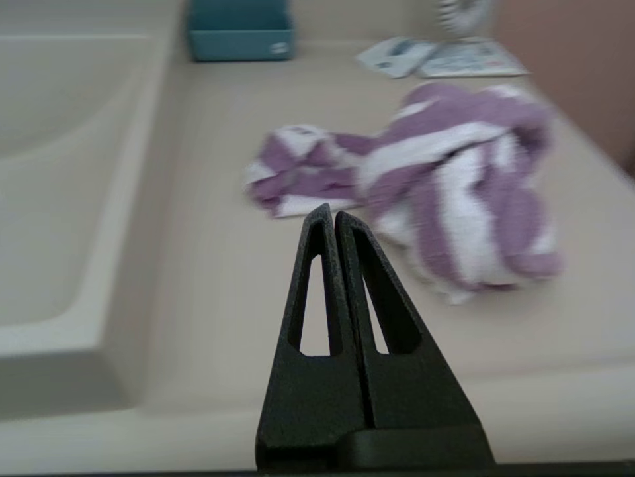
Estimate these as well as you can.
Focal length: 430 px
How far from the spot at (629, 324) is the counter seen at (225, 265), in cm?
about 25.6 centimeters

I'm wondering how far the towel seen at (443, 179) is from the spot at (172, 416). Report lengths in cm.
about 19.3 centimeters

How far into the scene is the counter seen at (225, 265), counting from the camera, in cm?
about 28.4 centimeters

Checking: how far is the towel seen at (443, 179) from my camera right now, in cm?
about 24.6 centimeters

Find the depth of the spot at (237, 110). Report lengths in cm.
about 41.3 centimeters

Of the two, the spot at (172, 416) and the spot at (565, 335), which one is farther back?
the spot at (565, 335)

